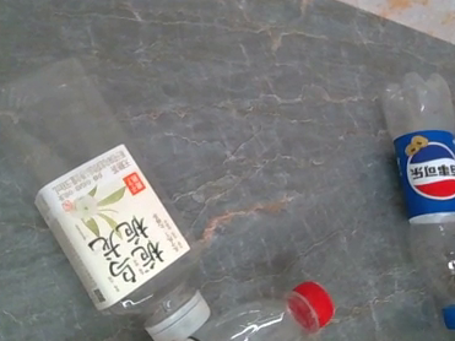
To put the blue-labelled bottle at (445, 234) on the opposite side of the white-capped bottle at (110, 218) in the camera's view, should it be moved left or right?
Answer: Left
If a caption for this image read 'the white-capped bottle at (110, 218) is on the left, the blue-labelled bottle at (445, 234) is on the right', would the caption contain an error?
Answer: No
